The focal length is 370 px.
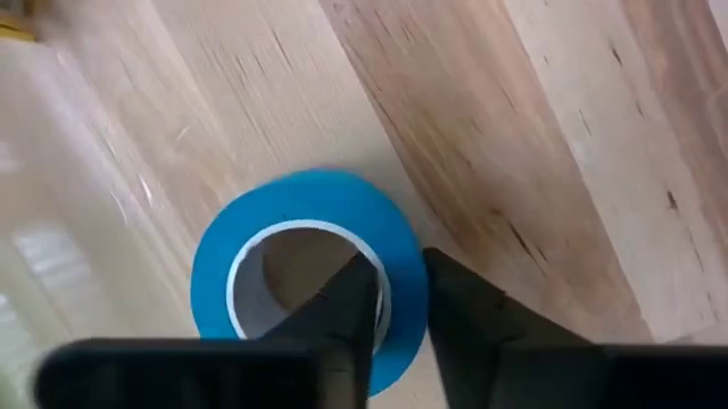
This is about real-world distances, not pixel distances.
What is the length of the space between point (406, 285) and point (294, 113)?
0.061 meters

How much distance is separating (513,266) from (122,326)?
0.137 metres

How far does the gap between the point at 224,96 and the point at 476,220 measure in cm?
8.6

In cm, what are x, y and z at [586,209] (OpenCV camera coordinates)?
(6.5, 0.1, 10.7)

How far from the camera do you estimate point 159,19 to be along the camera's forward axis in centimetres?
11.1

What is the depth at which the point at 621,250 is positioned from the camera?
0.108 meters

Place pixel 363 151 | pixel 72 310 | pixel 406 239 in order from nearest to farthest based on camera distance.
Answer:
pixel 406 239
pixel 363 151
pixel 72 310

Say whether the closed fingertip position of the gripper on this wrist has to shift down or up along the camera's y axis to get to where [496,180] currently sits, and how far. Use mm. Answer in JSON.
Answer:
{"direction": "up", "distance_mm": 27}

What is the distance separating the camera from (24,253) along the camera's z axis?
0.131m

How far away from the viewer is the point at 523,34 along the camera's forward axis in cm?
10.1

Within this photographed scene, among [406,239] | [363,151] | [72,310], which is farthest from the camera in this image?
[72,310]

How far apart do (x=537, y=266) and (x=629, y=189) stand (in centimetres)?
3.4

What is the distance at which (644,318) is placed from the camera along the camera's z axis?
0.111 metres

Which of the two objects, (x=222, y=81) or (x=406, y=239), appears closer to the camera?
(x=406, y=239)

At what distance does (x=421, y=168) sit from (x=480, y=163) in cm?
1.7

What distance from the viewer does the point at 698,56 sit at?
0.320ft

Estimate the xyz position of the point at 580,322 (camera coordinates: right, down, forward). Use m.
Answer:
(0.066, 0.036, 0.113)

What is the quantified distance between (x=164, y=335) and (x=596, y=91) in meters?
0.160

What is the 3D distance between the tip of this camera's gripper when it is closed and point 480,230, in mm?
27

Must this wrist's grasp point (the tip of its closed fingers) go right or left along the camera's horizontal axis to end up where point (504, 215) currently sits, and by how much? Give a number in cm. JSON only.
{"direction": "right", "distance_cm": 3.1}

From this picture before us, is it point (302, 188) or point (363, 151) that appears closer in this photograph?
point (302, 188)

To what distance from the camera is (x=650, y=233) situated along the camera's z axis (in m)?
0.107

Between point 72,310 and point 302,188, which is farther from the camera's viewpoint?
point 72,310

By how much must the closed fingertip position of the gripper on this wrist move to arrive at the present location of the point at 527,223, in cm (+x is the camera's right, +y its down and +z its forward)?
(3.8, -1.4, 0.0)

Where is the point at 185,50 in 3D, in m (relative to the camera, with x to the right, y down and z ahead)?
(-0.055, -0.048, 0.112)

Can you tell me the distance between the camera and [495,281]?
0.374 feet

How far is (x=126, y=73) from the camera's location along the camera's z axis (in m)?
0.115
